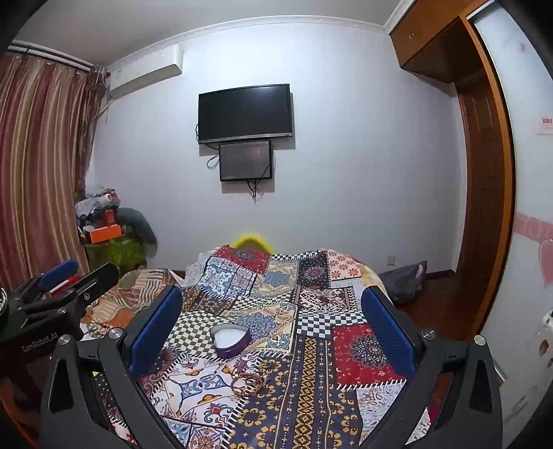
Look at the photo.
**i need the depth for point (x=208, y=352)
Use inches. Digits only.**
17.1

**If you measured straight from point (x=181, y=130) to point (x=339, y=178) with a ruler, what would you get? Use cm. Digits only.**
134.8

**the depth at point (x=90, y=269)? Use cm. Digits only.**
138.7

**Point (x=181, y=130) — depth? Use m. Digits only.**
1.551

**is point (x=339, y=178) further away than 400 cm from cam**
no

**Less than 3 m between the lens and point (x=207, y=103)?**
yes

